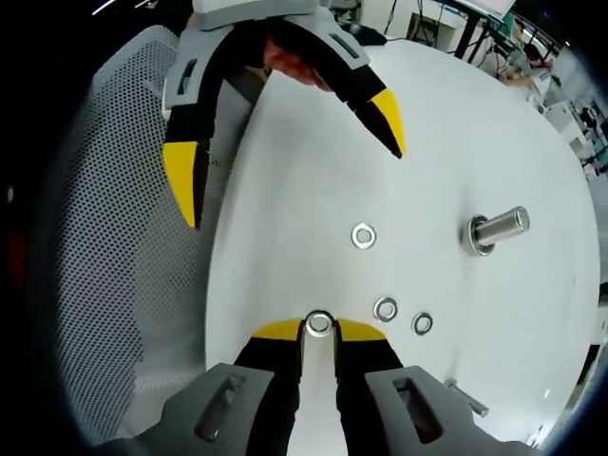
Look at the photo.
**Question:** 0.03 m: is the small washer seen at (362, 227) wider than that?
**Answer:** No

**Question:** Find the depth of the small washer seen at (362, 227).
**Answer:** 0.152 m

